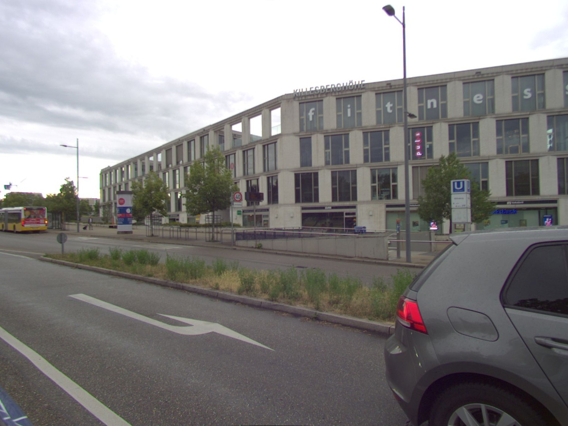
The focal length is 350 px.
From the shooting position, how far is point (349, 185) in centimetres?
3905

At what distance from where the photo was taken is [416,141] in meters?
37.5

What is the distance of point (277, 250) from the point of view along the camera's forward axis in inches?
746

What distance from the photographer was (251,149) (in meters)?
45.4

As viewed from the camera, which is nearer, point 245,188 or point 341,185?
point 341,185

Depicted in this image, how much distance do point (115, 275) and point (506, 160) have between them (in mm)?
37035

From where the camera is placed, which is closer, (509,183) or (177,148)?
(509,183)

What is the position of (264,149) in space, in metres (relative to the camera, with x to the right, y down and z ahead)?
(-2.44, -7.68, 44.09)

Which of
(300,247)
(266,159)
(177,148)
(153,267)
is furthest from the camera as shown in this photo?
(177,148)

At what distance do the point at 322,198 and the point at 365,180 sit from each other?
4935 mm

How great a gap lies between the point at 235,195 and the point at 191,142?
39780mm

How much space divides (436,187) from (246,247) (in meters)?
15.2

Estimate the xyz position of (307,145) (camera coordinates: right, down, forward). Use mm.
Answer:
(2931, -8043, 43615)

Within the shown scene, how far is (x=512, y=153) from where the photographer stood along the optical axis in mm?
34894

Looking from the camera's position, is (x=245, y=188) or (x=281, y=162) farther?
(x=245, y=188)

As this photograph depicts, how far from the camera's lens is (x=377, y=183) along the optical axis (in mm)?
38249

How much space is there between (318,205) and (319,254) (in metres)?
22.5

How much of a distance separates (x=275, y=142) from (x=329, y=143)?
6.55 meters

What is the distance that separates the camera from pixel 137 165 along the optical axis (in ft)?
243

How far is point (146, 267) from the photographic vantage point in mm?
9552

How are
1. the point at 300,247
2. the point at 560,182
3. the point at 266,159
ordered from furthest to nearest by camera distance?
the point at 266,159, the point at 560,182, the point at 300,247

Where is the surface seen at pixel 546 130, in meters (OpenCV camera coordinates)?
(24.50, -7.55, 33.95)

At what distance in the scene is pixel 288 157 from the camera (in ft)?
133
